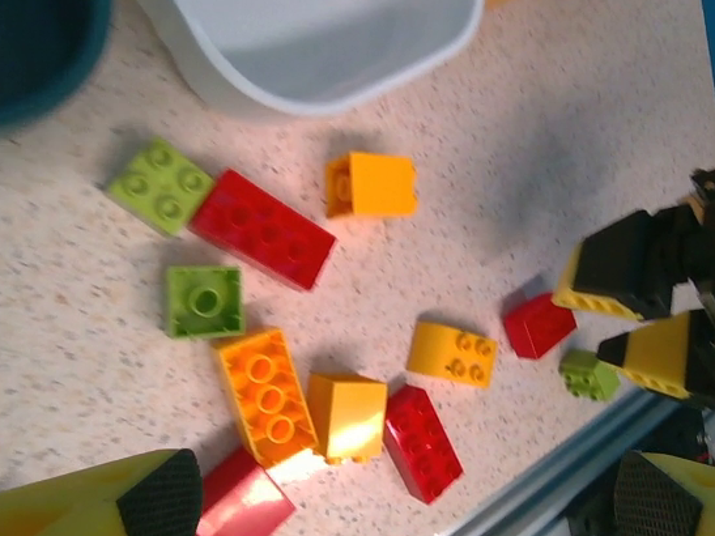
- the green brick at (161,187) left or right of hand: left
- the white dish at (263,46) left or right of hand: left
- wrist image vertical delta from the tool axis to the white dish (metres; use signs: + is up): 0.067
- the green brick at (161,187) forward separation from fingertips along the tool axis (metres): 0.148
- the green brick at (161,187) vertical displacement from end effector boresight, wrist camera (metres; count up as positive): 0.013
